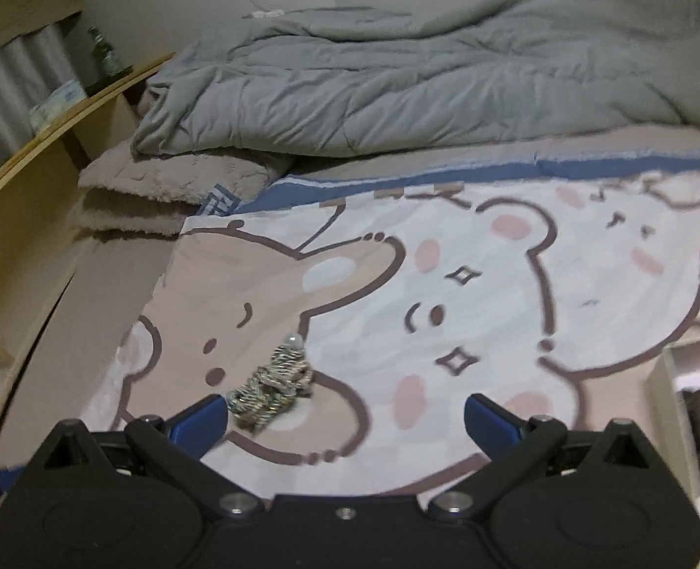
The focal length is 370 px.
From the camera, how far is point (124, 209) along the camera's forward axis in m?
0.653

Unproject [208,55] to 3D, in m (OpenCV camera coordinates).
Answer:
(-0.341, -0.566, 0.725)

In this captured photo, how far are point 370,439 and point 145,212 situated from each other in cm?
62.1

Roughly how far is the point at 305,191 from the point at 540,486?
535 millimetres

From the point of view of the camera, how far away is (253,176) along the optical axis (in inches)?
25.52

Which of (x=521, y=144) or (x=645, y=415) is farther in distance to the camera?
(x=521, y=144)

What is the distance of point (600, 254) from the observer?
1.097 feet

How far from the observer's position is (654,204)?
13.89 inches

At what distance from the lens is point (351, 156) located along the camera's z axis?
2.136ft

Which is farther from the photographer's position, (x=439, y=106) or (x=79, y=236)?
(x=79, y=236)

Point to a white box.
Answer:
(686, 398)

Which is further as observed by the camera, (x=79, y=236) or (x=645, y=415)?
(x=79, y=236)

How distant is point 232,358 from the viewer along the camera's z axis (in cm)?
38.4

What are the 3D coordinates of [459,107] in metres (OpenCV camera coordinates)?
(0.189, -0.310, 0.567)

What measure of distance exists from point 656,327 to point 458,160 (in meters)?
0.402

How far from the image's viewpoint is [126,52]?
95.3 centimetres

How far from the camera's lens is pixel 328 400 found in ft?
1.044

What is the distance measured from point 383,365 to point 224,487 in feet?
0.907
